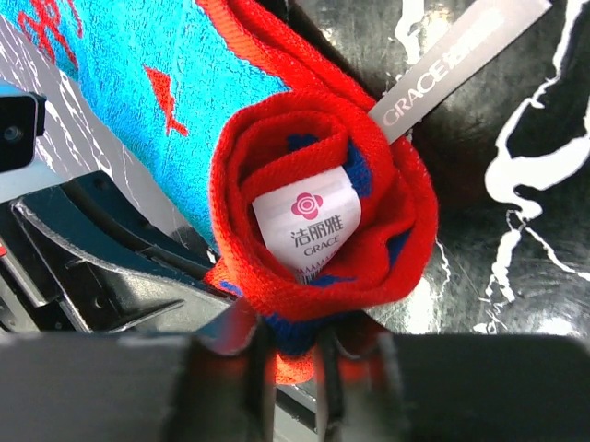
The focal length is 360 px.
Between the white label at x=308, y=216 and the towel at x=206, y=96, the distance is 7.6 cm.
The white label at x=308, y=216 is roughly 3.0 cm across.
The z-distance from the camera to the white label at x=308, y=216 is 10.6 cm.
